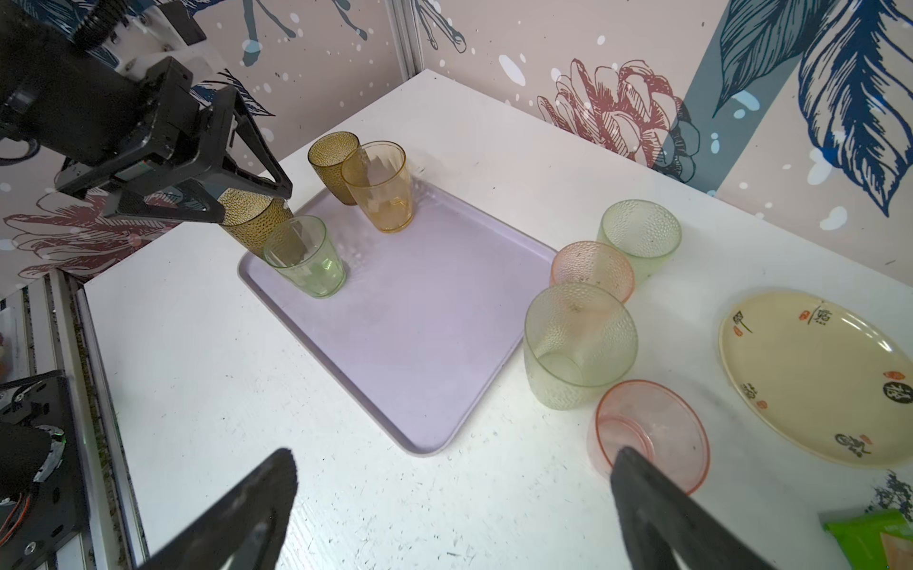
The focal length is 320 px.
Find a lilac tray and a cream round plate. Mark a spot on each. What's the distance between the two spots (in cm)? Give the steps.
Lilac tray: pixel (434, 320), depth ~ 37.9 cm
Cream round plate: pixel (816, 375), depth ~ 30.0 cm
Offset across the image ~ 36.5 cm
Depth offset = 37.9 - 30.0 = 7.9 cm
Distance = sqrt(offset across the image**2 + depth offset**2) = sqrt(36.5**2 + 7.9**2) = 37.3 cm
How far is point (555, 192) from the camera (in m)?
0.465
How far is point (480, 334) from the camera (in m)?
0.363
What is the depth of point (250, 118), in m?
0.234
